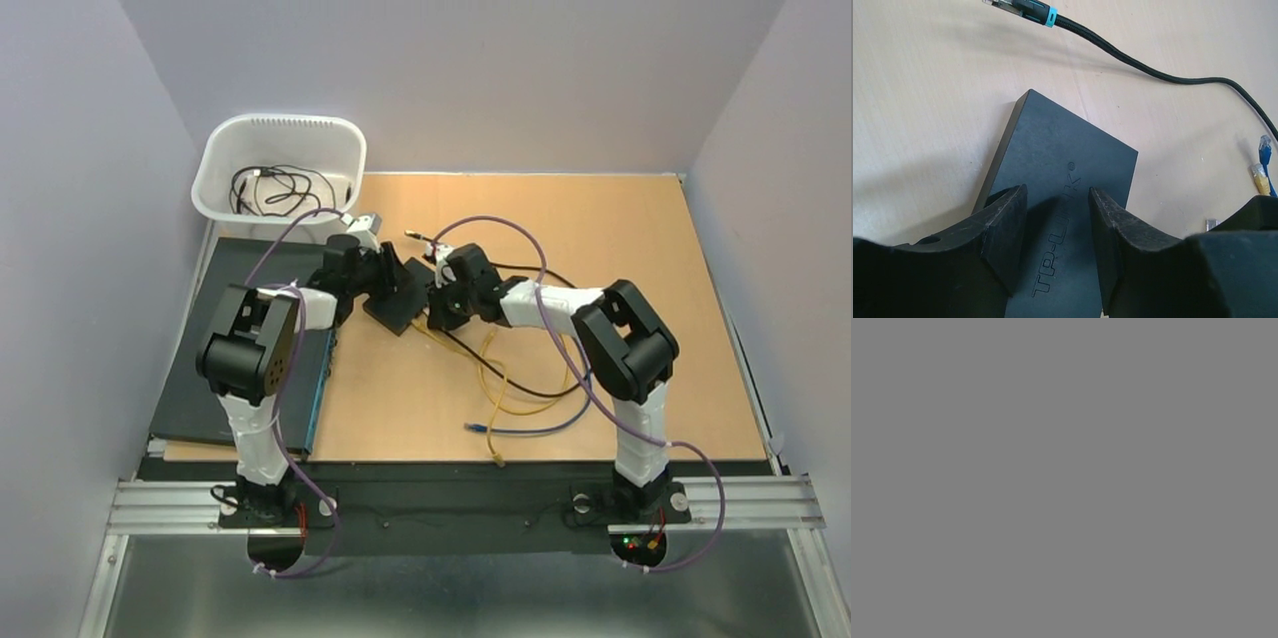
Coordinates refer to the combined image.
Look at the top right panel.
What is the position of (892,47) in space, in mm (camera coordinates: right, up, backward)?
(-100, 66, -146)

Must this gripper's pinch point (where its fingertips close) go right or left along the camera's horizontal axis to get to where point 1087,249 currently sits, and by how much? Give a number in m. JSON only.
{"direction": "right", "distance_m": 0.019}

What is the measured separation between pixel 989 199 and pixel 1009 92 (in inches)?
3.14

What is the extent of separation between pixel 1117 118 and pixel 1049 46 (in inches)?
3.24

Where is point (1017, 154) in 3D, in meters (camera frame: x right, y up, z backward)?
(-0.029, 0.005, -0.151)

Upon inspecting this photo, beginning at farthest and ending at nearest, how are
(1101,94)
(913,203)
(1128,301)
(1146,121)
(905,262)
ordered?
1. (1146,121)
2. (1101,94)
3. (913,203)
4. (1128,301)
5. (905,262)

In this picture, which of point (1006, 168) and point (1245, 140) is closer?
point (1006, 168)

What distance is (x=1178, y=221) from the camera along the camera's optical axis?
0.256 m

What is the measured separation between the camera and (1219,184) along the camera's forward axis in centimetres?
30.0

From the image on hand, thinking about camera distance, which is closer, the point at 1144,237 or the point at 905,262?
the point at 905,262

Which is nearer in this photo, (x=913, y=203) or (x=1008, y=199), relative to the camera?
(x=1008, y=199)

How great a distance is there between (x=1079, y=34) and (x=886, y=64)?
4.82 inches

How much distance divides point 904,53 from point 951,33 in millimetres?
32

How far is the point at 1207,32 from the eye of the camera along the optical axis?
0.323 meters

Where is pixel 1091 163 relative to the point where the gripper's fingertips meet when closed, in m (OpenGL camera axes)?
(0.022, 0.015, -0.029)

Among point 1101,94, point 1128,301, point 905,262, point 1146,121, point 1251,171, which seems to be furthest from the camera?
point 1251,171

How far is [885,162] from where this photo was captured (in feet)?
0.454

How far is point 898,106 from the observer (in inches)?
5.69

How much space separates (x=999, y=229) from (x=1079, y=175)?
83 millimetres

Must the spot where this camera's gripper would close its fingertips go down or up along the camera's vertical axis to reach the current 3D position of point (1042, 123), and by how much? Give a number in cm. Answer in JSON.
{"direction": "up", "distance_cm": 4.1}

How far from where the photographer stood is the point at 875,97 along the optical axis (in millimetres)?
139

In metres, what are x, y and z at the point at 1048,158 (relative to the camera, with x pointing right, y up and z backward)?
(-0.012, 0.003, -0.162)

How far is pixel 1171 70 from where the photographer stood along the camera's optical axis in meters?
0.277

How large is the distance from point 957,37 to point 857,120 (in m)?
0.077

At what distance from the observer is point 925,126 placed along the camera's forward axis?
150 millimetres

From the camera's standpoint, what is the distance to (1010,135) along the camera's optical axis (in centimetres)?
15.3

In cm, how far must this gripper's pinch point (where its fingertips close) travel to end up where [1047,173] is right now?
1.6
